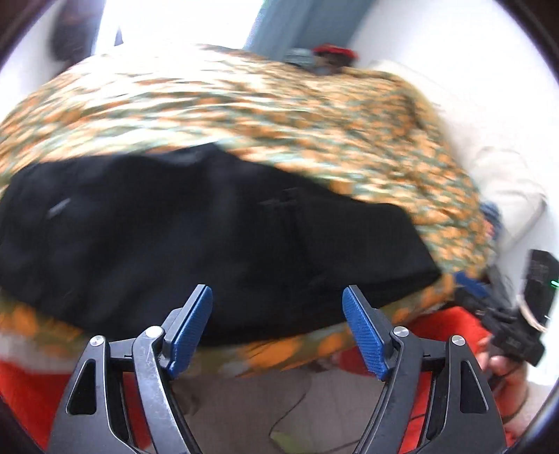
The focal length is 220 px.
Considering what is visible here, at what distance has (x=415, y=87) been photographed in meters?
0.882

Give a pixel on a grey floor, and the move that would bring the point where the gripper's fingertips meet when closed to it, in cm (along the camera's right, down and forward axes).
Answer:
(279,401), offset (1.1, 48.6, 37.9)

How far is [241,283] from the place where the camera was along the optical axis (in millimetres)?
190

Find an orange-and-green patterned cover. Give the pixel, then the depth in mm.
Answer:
[279,115], 523 mm

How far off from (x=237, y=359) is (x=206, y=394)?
0.479 meters

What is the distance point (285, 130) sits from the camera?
0.486m

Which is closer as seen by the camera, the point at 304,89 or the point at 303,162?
the point at 303,162

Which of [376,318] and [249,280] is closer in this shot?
[376,318]

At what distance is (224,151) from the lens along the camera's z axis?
0.942 ft

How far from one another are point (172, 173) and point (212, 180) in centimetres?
4.9

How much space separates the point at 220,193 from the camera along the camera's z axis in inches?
9.37

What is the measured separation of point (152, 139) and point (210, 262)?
246 millimetres

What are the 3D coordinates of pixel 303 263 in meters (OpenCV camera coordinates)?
(0.030, 0.035, 0.235)

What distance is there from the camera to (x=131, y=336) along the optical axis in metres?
0.125

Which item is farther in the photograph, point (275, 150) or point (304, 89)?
point (304, 89)

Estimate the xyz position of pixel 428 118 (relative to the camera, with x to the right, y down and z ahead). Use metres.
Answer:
(0.794, -0.588, 0.796)

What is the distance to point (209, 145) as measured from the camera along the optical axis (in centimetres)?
28.6

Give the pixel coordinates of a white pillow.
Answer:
[503,188]

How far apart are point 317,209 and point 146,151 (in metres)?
0.266

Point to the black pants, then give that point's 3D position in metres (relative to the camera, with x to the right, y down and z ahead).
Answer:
[196, 234], at (-0.077, 0.003, 0.198)

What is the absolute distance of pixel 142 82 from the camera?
417 mm
